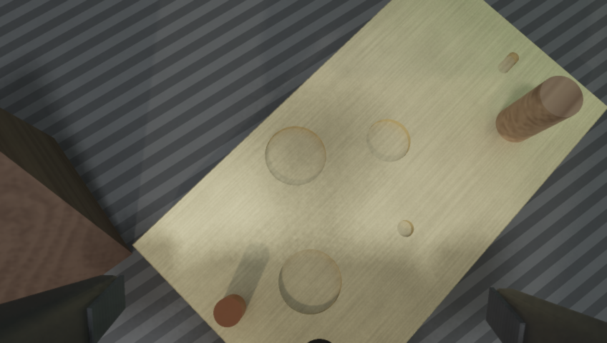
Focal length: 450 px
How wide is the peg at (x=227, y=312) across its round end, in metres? 0.011m.
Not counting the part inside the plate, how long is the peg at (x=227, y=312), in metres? 0.021m.
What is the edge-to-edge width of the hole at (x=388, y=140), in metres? 0.021m.
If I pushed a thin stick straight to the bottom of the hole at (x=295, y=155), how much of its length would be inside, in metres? 0.003m.
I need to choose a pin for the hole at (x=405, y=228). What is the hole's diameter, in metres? 0.008m.
